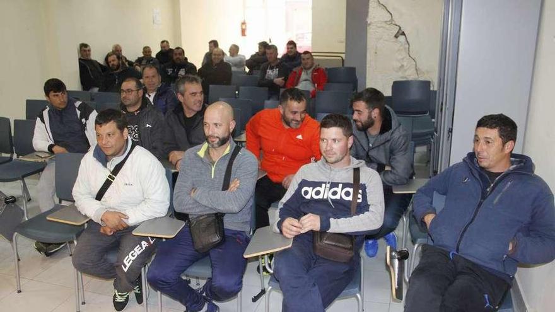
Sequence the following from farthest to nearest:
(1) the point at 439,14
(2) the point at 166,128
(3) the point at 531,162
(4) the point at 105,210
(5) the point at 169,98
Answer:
(1) the point at 439,14 → (5) the point at 169,98 → (2) the point at 166,128 → (4) the point at 105,210 → (3) the point at 531,162

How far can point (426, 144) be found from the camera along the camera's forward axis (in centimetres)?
512

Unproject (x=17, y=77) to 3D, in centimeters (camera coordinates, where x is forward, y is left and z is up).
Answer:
(720, 416, 126)

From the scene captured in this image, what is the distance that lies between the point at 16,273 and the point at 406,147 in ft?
9.33

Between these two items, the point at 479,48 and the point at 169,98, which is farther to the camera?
the point at 169,98

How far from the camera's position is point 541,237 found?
210 cm

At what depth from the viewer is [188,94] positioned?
359 centimetres

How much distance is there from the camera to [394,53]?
5730mm

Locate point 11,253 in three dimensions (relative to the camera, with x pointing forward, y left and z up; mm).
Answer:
(3646, 2153, -787)

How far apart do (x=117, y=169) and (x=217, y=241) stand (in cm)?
83

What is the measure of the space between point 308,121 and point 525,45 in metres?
1.52

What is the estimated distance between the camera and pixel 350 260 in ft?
7.59

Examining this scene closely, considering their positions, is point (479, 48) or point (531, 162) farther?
point (479, 48)

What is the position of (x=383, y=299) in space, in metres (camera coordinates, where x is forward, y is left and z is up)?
(2.90, -0.68, -0.92)

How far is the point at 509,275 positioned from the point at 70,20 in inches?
320

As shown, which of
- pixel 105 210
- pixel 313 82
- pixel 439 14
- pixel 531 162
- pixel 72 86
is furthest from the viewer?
pixel 72 86

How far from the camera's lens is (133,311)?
287 cm

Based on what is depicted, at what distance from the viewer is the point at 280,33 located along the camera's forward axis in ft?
50.4

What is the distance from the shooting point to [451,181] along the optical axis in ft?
8.05

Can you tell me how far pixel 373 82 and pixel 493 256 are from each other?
398 cm

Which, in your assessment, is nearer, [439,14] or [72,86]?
[439,14]

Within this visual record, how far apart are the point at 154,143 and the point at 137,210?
1051mm

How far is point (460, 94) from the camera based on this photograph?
3.13 m
